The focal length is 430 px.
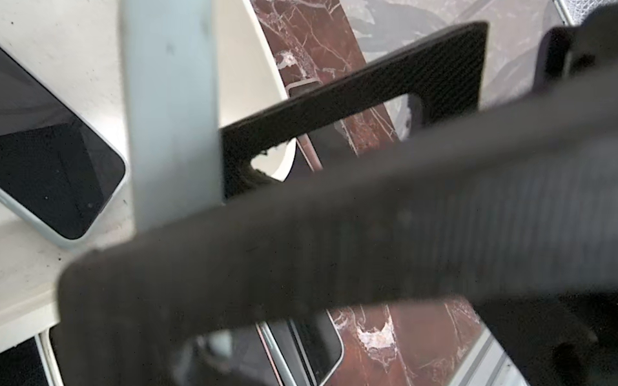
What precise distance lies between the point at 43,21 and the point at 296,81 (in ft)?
0.915

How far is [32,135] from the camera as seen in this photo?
230 millimetres

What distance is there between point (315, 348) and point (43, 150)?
256mm

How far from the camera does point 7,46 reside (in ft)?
0.797

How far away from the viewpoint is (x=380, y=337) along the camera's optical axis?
1.507 feet

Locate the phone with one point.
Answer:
(170,74)

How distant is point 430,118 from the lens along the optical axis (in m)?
0.124

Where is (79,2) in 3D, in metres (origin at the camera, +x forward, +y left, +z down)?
(0.297, 0.172, -0.135)

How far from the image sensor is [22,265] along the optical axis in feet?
0.696

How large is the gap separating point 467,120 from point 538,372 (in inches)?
3.01

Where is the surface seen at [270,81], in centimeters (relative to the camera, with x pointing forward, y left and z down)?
(32.4, 3.1, -7.7)

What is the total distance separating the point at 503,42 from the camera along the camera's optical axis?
62.6 cm

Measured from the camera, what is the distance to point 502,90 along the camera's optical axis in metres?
0.638

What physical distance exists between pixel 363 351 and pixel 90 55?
13.47 inches

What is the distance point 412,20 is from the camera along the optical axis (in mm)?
672
